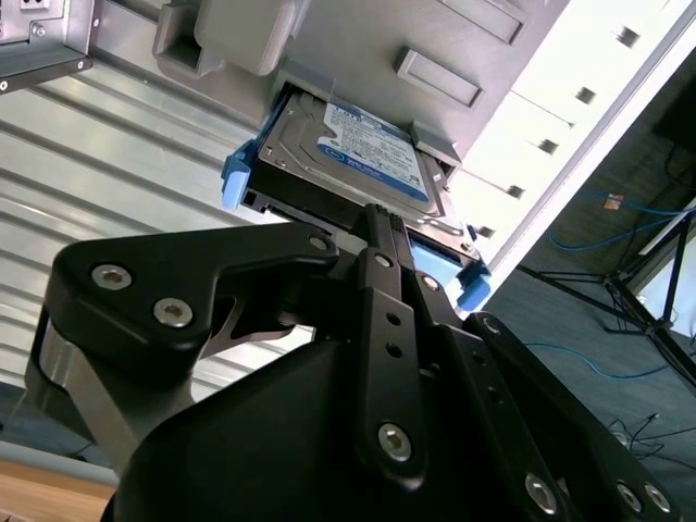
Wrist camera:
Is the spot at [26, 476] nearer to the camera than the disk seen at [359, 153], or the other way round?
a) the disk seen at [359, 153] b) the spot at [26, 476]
a
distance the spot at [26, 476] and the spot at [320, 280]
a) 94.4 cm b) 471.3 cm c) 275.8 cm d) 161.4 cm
a
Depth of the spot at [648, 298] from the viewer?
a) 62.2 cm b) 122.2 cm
b
